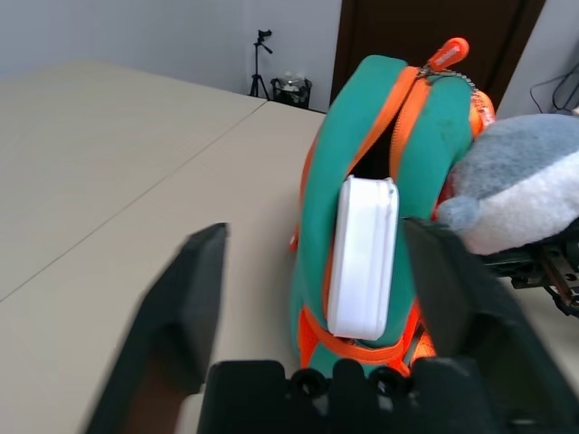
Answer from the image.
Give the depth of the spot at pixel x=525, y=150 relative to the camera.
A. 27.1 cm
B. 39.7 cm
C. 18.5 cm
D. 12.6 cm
C.
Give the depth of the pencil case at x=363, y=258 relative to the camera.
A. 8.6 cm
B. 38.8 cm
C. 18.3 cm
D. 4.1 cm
C.
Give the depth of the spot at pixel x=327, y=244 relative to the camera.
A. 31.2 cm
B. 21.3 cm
B.
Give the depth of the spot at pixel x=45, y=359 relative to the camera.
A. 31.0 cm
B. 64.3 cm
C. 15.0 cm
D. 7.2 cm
A.
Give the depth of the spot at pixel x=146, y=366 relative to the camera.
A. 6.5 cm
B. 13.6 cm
A.
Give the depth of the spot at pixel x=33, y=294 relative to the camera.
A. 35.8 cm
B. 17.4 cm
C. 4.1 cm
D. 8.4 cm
A.
